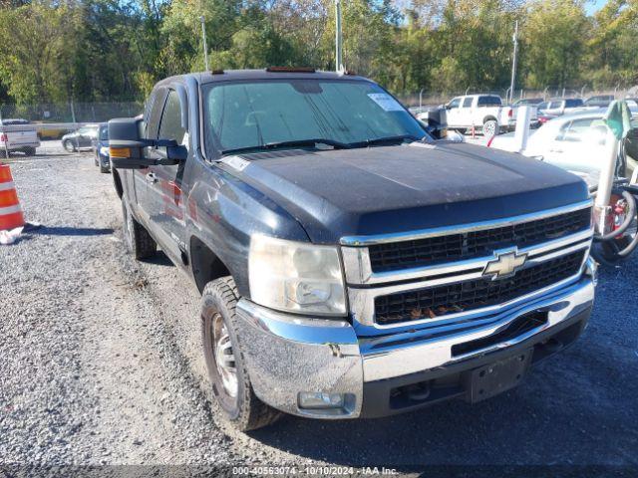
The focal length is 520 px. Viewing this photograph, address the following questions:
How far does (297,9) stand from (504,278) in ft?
158

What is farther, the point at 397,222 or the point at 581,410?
the point at 581,410

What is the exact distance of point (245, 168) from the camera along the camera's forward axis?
2.88 metres

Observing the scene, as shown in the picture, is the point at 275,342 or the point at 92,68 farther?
the point at 92,68

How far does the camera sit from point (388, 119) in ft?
12.9

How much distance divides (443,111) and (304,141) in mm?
1482

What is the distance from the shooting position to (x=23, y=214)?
27.3 feet

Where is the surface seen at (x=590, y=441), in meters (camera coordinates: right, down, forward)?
(1.49, 1.11, 2.84)

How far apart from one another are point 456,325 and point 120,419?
206 centimetres

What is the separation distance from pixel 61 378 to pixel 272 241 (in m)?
2.20

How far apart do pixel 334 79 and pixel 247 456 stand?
283cm

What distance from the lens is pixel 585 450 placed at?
2764mm

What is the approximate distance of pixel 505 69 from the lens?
2151 inches

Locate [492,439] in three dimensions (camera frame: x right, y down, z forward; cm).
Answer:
(96, 111, 287)

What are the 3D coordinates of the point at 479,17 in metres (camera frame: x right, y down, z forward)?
(16.06, -22.12, 51.66)

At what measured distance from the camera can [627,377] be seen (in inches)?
136

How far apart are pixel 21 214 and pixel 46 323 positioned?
3.95 m

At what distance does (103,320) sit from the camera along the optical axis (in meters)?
4.49

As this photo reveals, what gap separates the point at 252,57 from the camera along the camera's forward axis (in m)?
43.1

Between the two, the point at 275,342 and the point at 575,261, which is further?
the point at 575,261

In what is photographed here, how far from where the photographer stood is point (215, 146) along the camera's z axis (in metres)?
3.29

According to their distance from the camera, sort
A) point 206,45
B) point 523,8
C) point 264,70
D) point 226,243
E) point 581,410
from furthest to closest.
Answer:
1. point 523,8
2. point 206,45
3. point 264,70
4. point 581,410
5. point 226,243

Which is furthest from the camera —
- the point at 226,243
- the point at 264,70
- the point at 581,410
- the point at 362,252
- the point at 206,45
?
the point at 206,45
